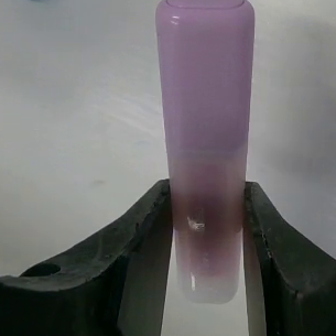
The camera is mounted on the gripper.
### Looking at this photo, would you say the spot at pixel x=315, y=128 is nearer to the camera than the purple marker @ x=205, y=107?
No.

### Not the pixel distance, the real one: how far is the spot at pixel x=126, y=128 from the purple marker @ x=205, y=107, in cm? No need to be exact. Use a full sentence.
In the real scene, the spot at pixel x=126, y=128 and the purple marker @ x=205, y=107 are separated by 14 cm, point to point.

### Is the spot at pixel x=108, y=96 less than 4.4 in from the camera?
No.

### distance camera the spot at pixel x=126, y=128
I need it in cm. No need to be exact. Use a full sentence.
From the lens, the spot at pixel x=126, y=128 is about 25 cm away.

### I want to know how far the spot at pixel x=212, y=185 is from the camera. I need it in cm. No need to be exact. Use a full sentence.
The spot at pixel x=212, y=185 sits 13 cm from the camera.

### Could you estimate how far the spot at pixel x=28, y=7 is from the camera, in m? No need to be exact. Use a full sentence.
From the lens, the spot at pixel x=28, y=7 is about 0.24 m away.

